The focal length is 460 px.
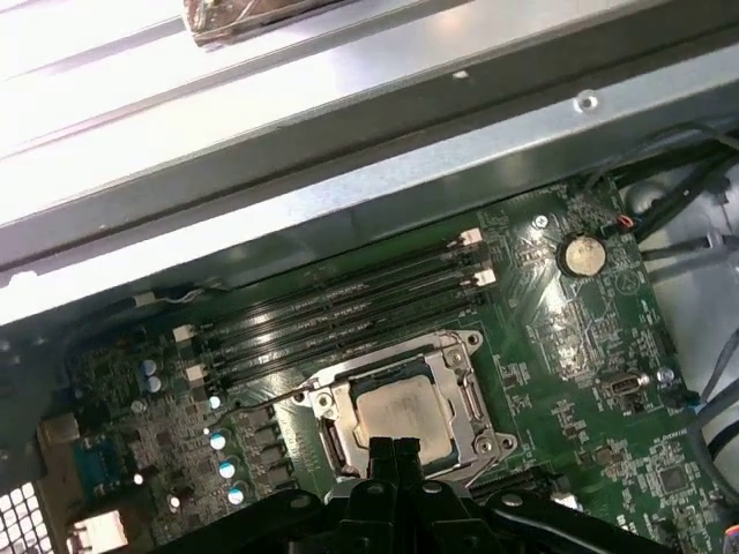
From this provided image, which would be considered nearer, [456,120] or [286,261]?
[456,120]

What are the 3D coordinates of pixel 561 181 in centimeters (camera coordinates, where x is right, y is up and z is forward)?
(10.0, 5.1, 23.3)

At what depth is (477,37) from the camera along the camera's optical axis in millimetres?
260

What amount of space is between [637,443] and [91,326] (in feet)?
0.87

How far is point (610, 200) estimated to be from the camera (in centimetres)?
23.5

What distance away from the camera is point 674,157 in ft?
0.81

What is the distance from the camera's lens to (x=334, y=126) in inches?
3.45

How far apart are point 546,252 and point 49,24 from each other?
314mm

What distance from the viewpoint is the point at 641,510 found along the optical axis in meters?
0.23

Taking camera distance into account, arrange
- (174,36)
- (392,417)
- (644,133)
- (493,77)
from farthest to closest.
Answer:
(174,36)
(392,417)
(644,133)
(493,77)

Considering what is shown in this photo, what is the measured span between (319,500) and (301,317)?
132 millimetres

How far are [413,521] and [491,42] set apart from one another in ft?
0.83

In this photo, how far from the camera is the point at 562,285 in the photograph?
0.23 metres

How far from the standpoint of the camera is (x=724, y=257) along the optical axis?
0.25m

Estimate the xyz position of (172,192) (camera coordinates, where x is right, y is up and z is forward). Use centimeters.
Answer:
(-3.7, 1.7, 8.8)

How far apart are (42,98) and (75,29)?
46 millimetres

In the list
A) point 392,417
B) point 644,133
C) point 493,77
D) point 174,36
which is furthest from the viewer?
point 174,36

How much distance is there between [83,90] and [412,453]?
276mm

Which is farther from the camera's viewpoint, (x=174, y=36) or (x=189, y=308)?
(x=174, y=36)

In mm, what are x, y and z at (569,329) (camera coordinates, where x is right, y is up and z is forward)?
(104, -24, 234)

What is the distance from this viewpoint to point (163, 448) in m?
0.24

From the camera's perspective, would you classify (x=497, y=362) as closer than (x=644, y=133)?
No

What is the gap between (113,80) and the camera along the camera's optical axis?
26.7 cm
